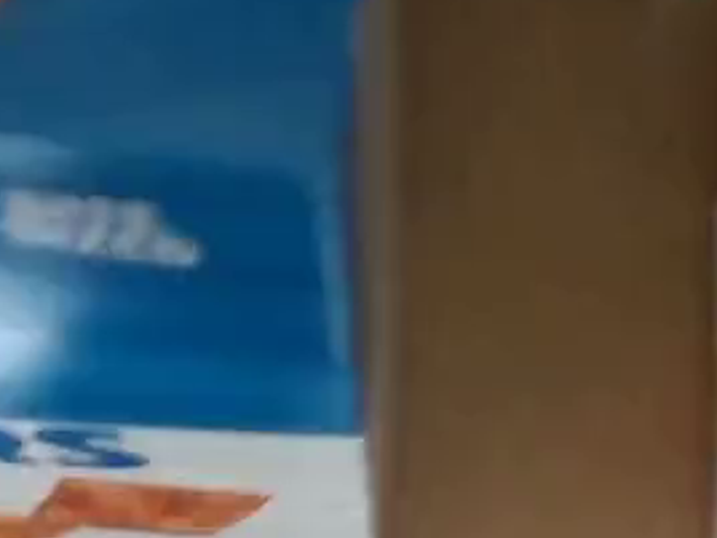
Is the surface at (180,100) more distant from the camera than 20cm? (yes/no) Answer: No
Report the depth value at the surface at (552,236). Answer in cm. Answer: 32.0cm
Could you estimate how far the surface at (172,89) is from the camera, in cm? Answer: 10.1cm
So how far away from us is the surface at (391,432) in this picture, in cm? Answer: 30.6cm
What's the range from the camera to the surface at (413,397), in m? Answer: 0.310m
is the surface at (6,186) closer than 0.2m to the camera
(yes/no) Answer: Yes
